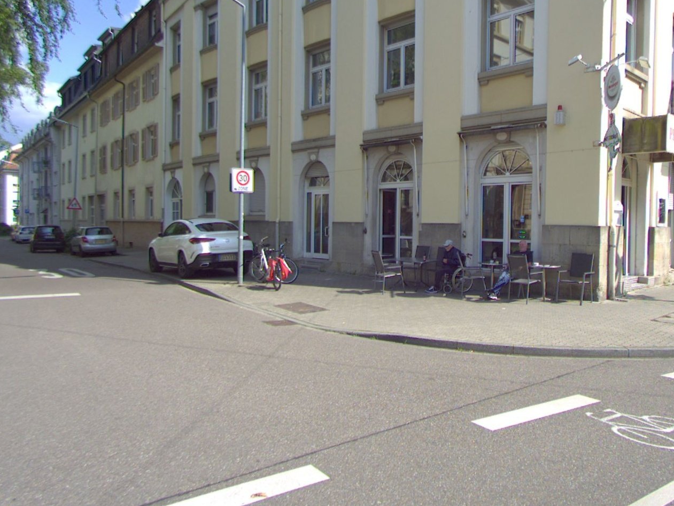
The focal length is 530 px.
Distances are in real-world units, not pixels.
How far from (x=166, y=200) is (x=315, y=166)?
1190 centimetres

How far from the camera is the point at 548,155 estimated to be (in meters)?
11.6

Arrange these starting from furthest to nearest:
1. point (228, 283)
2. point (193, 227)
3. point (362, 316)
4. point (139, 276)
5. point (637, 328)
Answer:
point (139, 276)
point (193, 227)
point (228, 283)
point (362, 316)
point (637, 328)

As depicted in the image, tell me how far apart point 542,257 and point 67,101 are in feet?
155

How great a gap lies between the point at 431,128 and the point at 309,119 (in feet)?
18.3

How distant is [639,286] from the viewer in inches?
477

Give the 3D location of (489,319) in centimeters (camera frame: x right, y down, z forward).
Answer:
(261, 109, 889)

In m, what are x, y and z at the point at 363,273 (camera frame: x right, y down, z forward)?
(0.81, 0.59, 16.01)

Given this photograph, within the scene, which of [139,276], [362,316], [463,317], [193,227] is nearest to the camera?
[463,317]

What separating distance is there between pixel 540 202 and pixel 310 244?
8.84 m

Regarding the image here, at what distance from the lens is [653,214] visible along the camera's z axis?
12.9 meters

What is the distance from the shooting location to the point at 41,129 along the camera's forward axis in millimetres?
59647

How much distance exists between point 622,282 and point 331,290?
6.72 m

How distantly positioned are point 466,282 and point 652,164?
18.6 ft

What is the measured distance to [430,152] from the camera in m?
14.0

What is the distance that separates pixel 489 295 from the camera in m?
11.2

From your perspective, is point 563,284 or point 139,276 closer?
point 563,284

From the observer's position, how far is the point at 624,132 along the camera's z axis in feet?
37.3

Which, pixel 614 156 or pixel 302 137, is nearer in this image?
pixel 614 156

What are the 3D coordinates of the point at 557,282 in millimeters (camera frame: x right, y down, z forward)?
(4905, 635, 11468)

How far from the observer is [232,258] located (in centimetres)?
1555

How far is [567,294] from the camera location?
11.3m
